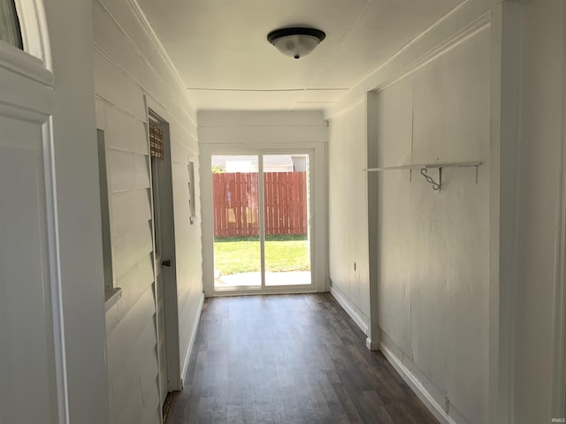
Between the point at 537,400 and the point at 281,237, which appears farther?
the point at 281,237

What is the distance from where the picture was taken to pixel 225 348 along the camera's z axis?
412 cm

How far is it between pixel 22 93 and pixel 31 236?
0.64 feet

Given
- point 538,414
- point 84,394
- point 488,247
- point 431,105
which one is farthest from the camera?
point 431,105

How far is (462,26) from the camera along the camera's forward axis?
7.51 ft

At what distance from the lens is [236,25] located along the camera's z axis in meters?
2.44

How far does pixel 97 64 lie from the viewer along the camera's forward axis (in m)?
1.51

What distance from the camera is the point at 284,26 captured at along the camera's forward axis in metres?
2.48

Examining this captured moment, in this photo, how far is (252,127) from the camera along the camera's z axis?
18.9ft

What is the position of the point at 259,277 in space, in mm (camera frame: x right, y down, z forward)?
(-324, 910, 6070)

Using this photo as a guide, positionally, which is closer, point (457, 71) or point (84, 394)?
point (84, 394)

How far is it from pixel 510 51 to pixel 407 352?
2.34 m

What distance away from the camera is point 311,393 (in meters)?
3.23

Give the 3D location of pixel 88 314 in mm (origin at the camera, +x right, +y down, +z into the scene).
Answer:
(-368, 195, 833)

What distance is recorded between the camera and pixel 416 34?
277cm

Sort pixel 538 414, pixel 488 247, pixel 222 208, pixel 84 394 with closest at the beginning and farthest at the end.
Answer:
1. pixel 84 394
2. pixel 538 414
3. pixel 488 247
4. pixel 222 208

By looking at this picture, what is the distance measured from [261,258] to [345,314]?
4.89ft

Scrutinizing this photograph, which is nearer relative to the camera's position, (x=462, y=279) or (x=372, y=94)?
(x=462, y=279)

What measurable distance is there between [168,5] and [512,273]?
2.04 metres

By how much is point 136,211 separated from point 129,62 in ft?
2.25

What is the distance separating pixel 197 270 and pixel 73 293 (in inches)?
173

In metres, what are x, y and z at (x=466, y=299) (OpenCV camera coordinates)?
(1.03, 0.49, 2.47)

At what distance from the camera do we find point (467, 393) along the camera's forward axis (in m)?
2.49
